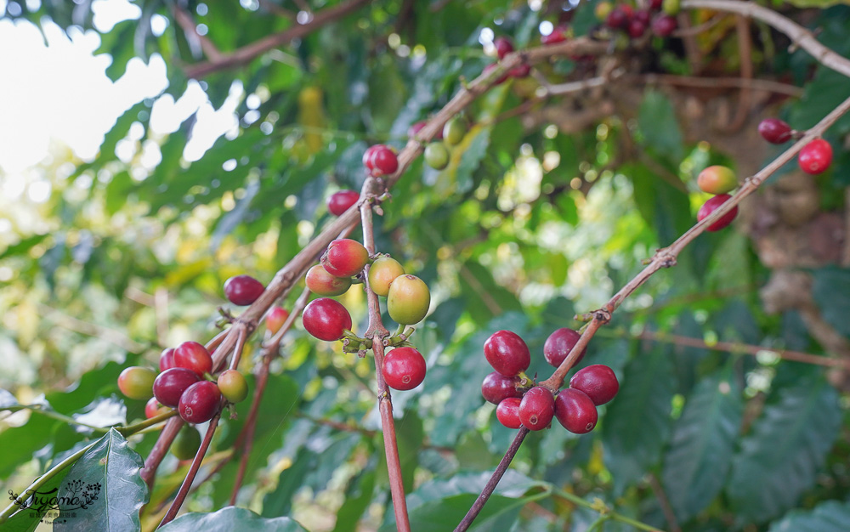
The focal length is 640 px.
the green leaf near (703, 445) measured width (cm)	5
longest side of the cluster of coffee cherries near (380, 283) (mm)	56
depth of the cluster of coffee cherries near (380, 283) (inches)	9
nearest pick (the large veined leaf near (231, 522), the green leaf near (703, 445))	large veined leaf
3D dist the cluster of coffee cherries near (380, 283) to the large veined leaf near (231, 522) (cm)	10
